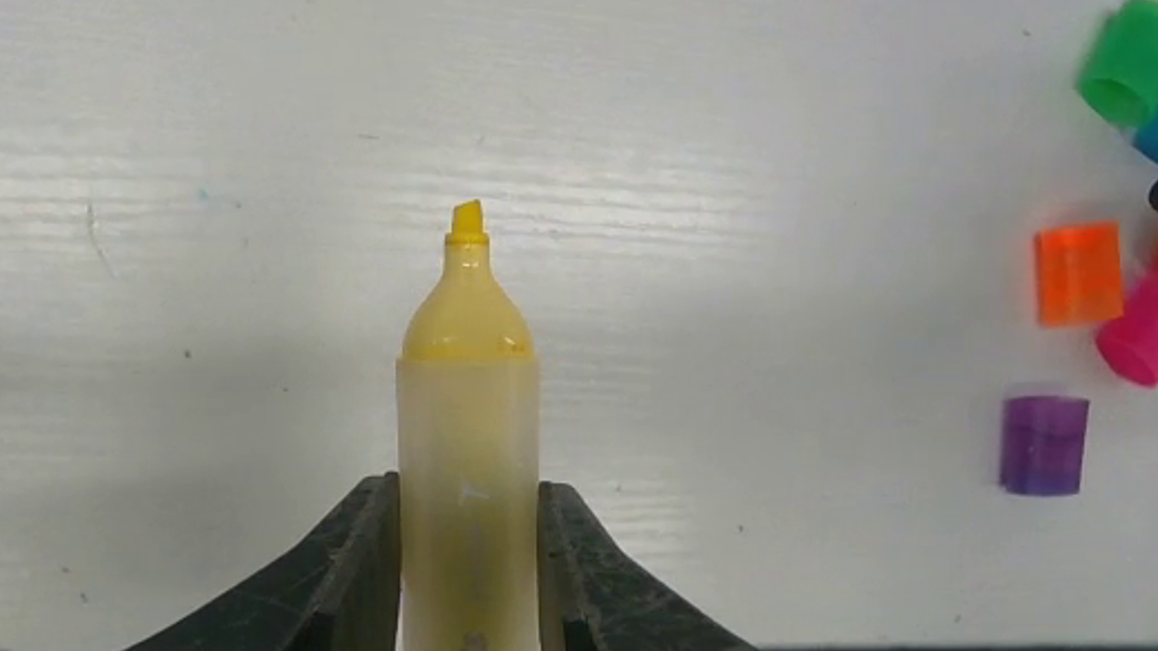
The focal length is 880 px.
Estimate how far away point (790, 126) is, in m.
0.241
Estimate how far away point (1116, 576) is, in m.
0.304
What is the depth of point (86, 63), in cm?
18.3
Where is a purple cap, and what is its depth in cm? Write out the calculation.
Location: (1042, 435)
Endpoints: (1040, 496), (1046, 397)
Span in the image = sqrt((1046 - 1040)^2 + (496 - 397)^2) = 99 px
Actual span: about 3.1 cm
Distance = focal length * actual span / span in the image = 880 * 3.1 / 99 = 27.6 cm
